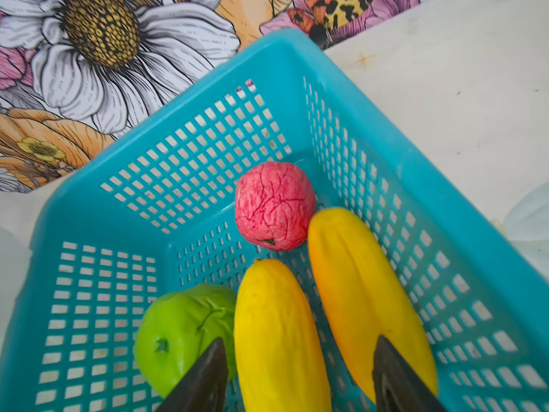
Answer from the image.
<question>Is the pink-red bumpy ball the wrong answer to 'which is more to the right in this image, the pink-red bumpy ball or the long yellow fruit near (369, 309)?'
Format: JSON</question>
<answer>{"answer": "yes"}</answer>
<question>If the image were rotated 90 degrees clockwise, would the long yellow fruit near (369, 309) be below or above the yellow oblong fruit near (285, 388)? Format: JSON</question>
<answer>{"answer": "below"}</answer>
